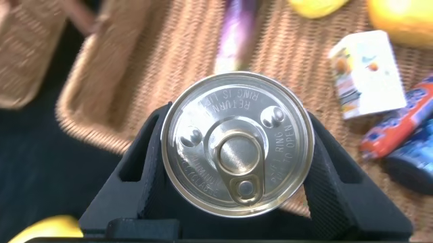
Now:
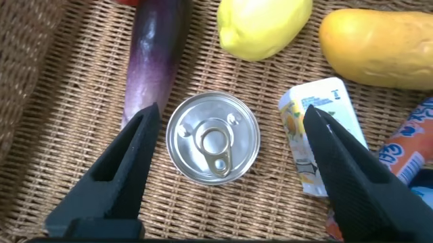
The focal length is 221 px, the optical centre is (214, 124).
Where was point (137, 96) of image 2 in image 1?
[230, 35]
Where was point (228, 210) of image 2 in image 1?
hidden
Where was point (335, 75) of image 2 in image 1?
hidden
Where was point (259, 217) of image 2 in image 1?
hidden
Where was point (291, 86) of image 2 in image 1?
[337, 42]
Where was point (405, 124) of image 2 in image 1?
[429, 75]
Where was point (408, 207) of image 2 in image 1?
on the gripper
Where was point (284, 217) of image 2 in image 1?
hidden
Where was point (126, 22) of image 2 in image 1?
out of view
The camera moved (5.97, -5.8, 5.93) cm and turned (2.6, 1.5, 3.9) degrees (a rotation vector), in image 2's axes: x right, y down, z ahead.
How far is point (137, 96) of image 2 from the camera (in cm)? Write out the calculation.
Match in image 1: (230, 35)
Lens distortion: small
With the camera's turn undone = (230, 35) rotated by (-2.6, -1.5, -3.9) degrees = (218, 46)
Disparity in x = 218 − 137 = 81 px
Pixels from centre = 218 − 214 = 4 px
Depth = (focal length × move right − pixels from centre × move ahead) / disparity = (221 × 5.97 − 4 × 5.93) / 81 = (1319.37 − 23.72) / 81 = 1295.65 / 81 = 16.0 cm
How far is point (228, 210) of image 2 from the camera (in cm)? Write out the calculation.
Match in image 1: hidden, so can't triangulate
Depth ≈ 18.8 cm
